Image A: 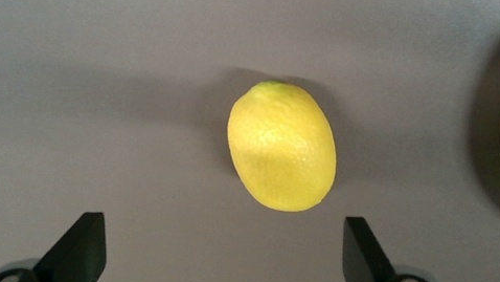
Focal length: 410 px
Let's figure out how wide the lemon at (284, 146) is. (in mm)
61
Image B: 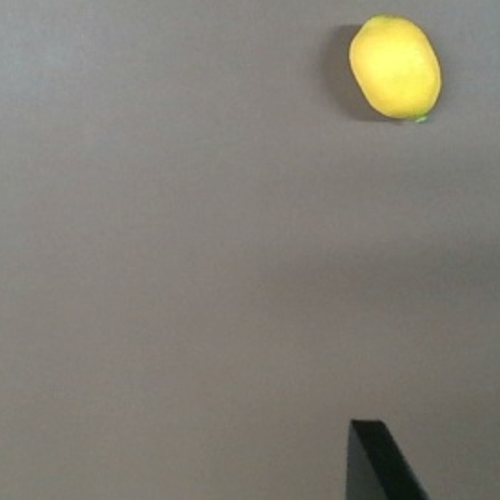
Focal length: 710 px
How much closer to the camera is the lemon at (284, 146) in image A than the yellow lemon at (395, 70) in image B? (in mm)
315
